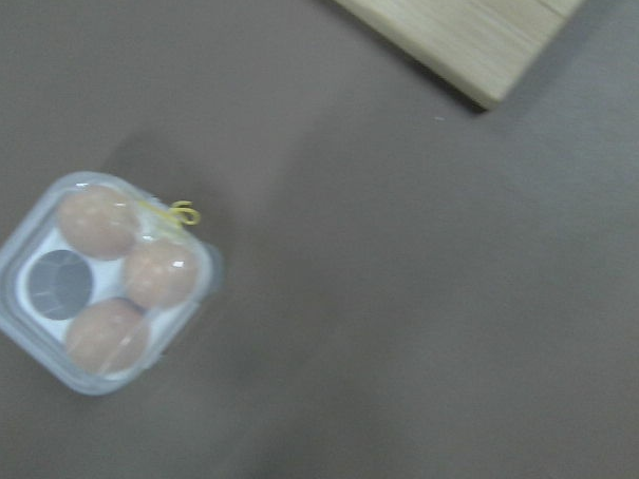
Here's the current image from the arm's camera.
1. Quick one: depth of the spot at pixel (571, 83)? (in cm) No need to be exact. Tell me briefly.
Estimated at 30 cm.
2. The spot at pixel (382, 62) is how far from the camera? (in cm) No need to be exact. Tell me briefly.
The depth is 31 cm.
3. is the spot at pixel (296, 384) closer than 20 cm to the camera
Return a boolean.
False
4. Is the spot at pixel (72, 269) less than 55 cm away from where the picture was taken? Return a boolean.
True
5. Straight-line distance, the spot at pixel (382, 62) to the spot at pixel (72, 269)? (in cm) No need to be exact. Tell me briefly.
roughly 23 cm
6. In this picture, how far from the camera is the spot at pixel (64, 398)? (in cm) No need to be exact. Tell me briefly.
It's 33 cm away.
